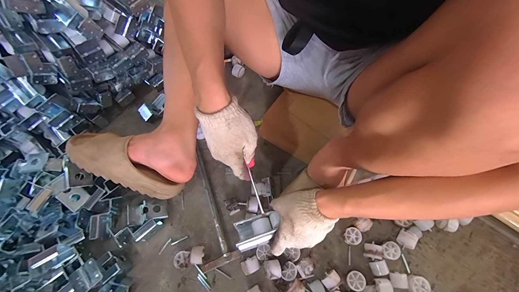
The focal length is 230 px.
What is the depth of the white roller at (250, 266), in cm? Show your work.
Edges: (241, 269), (258, 261)
Physical size ~ 3.8 cm
Size in the image = sqrt((258 - 241)**2 + (269 - 261)**2) = 19 px
Depth = focal length * physical size / size in the image = 230 * 3.8 / 19 = 46.0 cm
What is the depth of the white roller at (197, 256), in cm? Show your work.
Edges: (197, 246), (197, 264)
Physical size ~ 3.9 cm
Size in the image = 264 - 246 = 18 px
Depth = focal length * physical size / size in the image = 230 * 3.9 / 18 = 49.8 cm
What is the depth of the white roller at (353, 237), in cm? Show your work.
Edges: (343, 235), (362, 235)
Physical size ~ 4.1 cm
Size in the image = 362 - 343 = 19 px
Depth = focal length * physical size / size in the image = 230 * 4.1 / 19 = 49.6 cm
